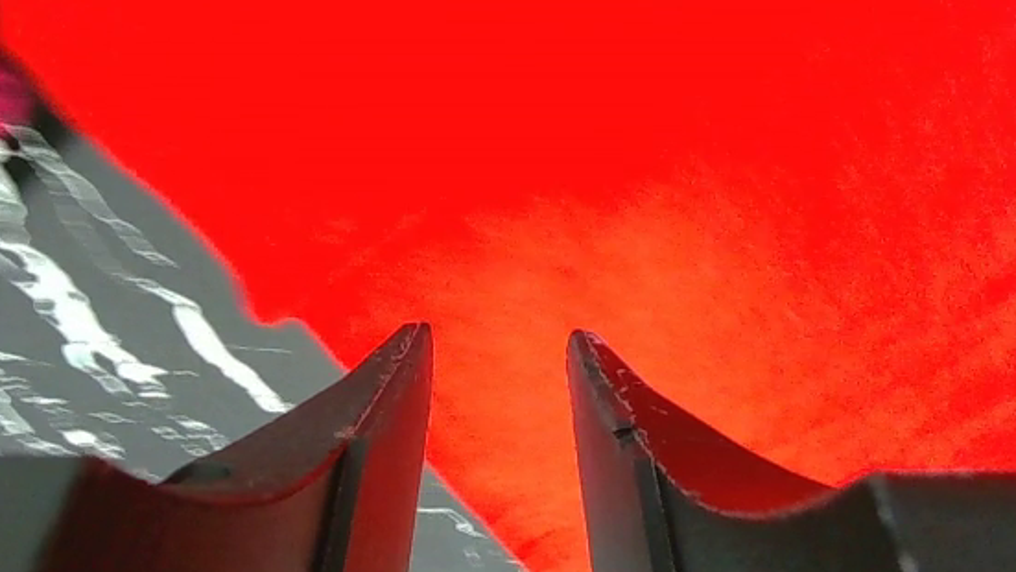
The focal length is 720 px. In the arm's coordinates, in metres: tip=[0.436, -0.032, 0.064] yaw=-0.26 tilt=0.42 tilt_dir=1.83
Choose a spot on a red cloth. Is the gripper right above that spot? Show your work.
Red cloth: pixel (653, 78)
Spot straight below the gripper: (539, 239)
Error right in the image ≈ 0.025 m
Error up in the image ≈ 0.045 m
Image right, in the arm's axes = (cos(yaw), sin(yaw)) = (cos(-0.26), sin(-0.26)) = (0.966, -0.257)
Image up, in the arm's axes = (-sin(yaw), cos(yaw)) = (0.257, 0.966)
Move = error right * image right + error up * image up = 0.025 * (0.966, -0.257) + 0.045 * (0.257, 0.966) = (0.036, 0.037) m
New position = tip + move = (0.436, -0.032) + (0.036, 0.037) = (0.472, 0.005) m
Length of the move = sqrt(0.036^2 + 0.037^2) = 0.052 m
Lined up (within 0.02 m)? 0.052 >= 0.02, so no
